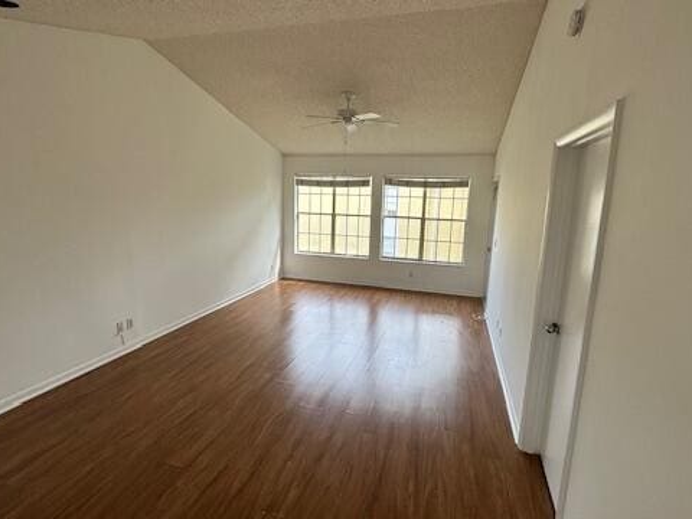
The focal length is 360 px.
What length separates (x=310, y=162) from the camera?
7156 mm

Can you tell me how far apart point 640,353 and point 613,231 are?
0.47 metres

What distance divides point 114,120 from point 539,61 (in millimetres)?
3783

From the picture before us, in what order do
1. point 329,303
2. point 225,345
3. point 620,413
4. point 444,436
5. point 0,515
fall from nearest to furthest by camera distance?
1. point 620,413
2. point 0,515
3. point 444,436
4. point 225,345
5. point 329,303

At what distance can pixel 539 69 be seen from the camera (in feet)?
8.94

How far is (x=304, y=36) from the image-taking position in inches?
136

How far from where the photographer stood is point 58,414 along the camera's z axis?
2735mm

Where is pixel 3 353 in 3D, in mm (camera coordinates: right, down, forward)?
(-2556, 705, 2765)

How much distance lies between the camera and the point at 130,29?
10.7ft

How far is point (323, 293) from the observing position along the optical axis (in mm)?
6565

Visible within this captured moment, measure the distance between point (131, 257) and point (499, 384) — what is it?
12.8ft

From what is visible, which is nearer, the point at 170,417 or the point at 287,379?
the point at 170,417

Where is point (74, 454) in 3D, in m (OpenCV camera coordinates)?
(-1.71, 1.23, 2.32)

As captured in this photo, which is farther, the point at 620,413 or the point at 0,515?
the point at 0,515

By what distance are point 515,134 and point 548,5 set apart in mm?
1367

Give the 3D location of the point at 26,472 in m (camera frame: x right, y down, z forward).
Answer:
(-1.87, 1.25, 2.17)

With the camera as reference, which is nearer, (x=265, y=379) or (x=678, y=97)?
(x=678, y=97)

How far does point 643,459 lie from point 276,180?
6787mm

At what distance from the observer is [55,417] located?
270 cm

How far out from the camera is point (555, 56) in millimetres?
2243

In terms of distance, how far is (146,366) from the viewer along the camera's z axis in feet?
11.6

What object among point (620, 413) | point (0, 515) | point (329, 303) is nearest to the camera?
point (620, 413)

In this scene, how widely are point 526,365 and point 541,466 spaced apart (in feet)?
2.04
